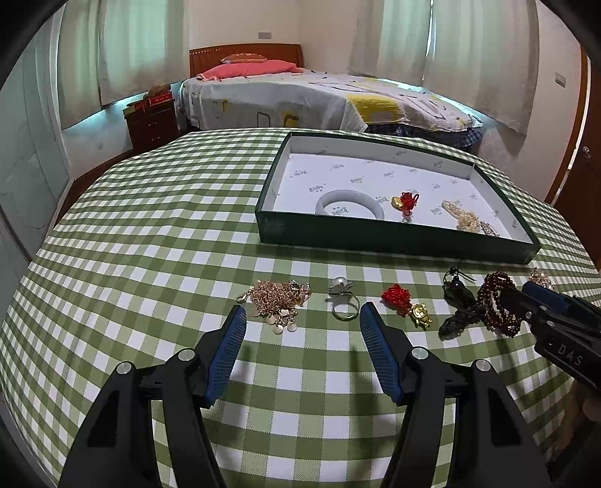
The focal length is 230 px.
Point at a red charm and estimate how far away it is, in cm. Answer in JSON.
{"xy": [397, 297], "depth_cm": 15.4}
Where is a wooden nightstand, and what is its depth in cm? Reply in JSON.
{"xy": [153, 127], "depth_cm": 144.7}
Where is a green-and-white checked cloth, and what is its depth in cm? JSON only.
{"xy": [147, 265], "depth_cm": 17.5}
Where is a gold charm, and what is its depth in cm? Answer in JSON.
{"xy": [418, 312], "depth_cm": 15.0}
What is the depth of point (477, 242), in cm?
17.2
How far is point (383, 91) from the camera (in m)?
0.805
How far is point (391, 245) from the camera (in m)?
0.188
